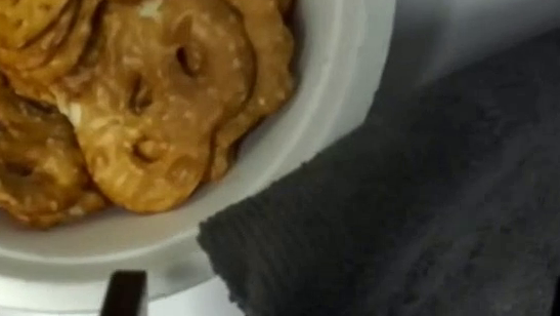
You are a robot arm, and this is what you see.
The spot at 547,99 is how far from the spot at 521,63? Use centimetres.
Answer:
My estimate is 1.1 centimetres.
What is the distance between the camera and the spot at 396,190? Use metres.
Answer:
That's 0.175 metres.
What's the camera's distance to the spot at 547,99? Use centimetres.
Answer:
Depth: 20.2 centimetres.
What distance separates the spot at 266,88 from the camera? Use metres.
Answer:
The depth is 0.193 metres.
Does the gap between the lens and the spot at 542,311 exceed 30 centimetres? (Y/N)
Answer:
N
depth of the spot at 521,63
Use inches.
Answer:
8.1 inches or so.
